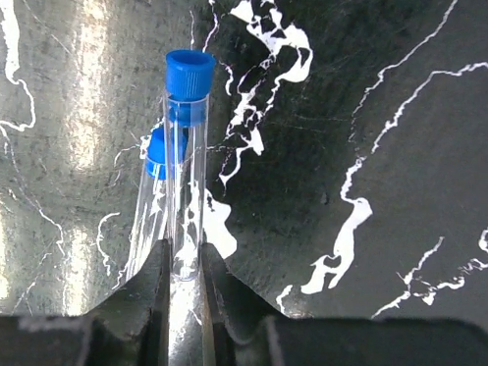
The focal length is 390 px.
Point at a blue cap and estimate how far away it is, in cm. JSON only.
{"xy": [189, 68], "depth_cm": 9.7}
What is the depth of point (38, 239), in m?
0.191
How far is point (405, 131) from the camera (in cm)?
12.5
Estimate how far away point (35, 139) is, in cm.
16.0
